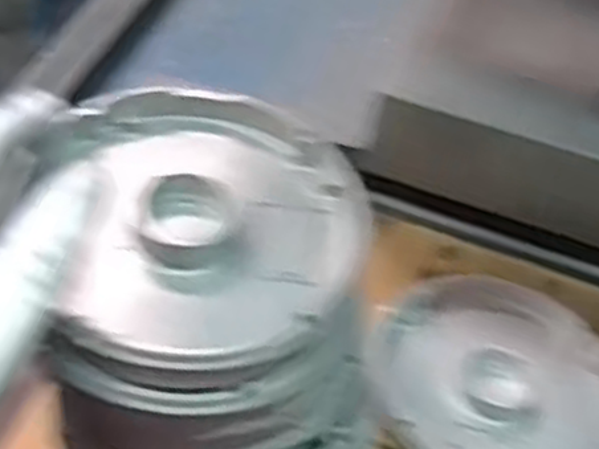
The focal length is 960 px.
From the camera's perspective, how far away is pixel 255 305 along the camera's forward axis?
1.222ft

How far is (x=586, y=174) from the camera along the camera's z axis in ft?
1.927

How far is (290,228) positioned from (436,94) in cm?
24.6

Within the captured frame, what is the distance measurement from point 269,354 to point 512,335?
0.281 m

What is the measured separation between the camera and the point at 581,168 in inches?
23.11

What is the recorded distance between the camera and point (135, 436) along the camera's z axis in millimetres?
389

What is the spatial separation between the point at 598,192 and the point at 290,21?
0.506m

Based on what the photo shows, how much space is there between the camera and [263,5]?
1.023 metres

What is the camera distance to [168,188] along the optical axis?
0.382m

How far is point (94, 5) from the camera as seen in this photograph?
94.0cm

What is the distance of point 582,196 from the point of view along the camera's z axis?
1.944 ft

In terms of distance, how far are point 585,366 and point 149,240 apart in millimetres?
311

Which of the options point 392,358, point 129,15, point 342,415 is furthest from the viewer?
point 129,15

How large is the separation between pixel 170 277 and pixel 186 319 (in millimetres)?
19

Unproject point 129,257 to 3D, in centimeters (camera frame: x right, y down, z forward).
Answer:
(-6.6, 1.3, 36.9)

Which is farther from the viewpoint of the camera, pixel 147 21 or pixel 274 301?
pixel 147 21

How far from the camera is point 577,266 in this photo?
61.2 centimetres

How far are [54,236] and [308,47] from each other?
719mm

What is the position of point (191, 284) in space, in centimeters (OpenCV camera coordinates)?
(-4.2, 2.3, 37.2)

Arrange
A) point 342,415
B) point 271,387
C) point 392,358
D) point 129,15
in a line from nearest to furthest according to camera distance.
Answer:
point 271,387
point 342,415
point 392,358
point 129,15

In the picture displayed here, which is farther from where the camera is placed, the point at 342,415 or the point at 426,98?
the point at 426,98

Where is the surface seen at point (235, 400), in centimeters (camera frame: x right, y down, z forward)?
(-2.4, 6.3, 35.2)

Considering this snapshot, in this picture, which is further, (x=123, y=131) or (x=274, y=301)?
(x=123, y=131)
